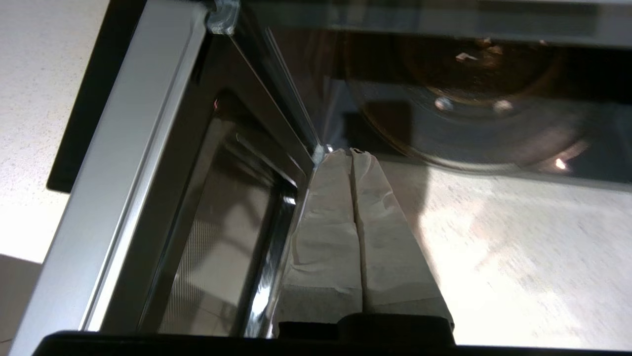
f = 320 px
Query: between the spot at pixel [63, 101] and the spot at pixel [557, 333] which is further from camera
Use a full sentence.
Result: For the spot at pixel [63, 101] versus the spot at pixel [557, 333], the deeper object is the spot at pixel [63, 101].
Query: Is the spot at pixel [79, 54] or the spot at pixel [559, 249] the nearer one? Use a full sentence.
Result: From the camera's viewpoint, the closer of the spot at pixel [79, 54] and the spot at pixel [559, 249] is the spot at pixel [559, 249].
Query: Please tell me the depth of the spot at pixel [562, 311] as seen from the camera. Use a full sentence.
Result: The camera sees the spot at pixel [562, 311] at a depth of 33 cm.
Query: If I'm looking through this camera, how far away is the spot at pixel [534, 223]? Use a full sentence.
Result: In this image, the depth of the spot at pixel [534, 223] is roughly 35 cm.
Query: What is the distance between the camera and the spot at pixel [422, 213]? Use a full sentence.
Result: The distance from the camera to the spot at pixel [422, 213] is 37 cm.
